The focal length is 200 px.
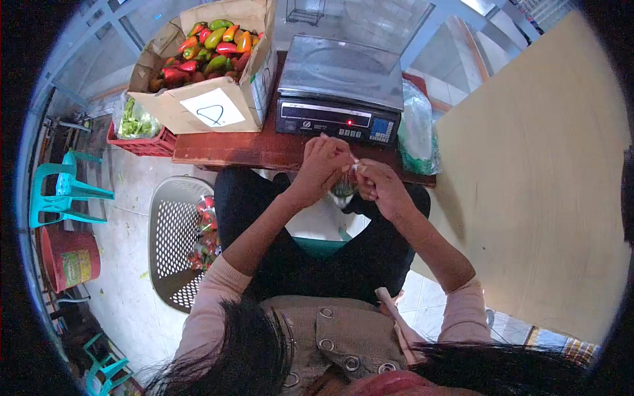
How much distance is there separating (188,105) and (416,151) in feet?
2.077

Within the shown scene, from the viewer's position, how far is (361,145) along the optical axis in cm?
56.3

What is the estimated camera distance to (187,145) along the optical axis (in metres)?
0.513

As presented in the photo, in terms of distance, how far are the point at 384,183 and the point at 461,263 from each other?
21.7cm

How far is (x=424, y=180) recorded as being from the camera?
0.595 m

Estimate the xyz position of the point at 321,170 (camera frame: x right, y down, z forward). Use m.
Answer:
(-0.007, -0.040, 0.348)

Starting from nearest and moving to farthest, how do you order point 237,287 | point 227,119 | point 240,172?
point 237,287 < point 227,119 < point 240,172

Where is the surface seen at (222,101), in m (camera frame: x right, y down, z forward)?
(-0.224, -0.200, 0.364)

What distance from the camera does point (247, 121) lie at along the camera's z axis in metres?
0.466

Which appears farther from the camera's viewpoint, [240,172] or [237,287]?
[240,172]

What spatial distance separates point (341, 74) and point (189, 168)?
2.882 feet

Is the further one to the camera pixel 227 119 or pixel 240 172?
pixel 240 172

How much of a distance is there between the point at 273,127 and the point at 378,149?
0.317m

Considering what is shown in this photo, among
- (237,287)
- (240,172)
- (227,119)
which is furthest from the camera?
(240,172)

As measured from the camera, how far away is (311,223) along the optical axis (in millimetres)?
953

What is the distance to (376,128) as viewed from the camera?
0.536m

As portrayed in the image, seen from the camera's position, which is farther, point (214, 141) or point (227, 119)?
point (214, 141)

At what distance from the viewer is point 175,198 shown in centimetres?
62.2

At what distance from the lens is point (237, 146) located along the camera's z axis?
0.535 metres

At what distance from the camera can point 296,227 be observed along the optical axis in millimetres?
952

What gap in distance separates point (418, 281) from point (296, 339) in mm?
1014

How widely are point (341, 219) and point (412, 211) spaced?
2.159ft

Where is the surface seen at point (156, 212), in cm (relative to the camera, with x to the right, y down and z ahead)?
(-58.6, 6.2, 51.8)
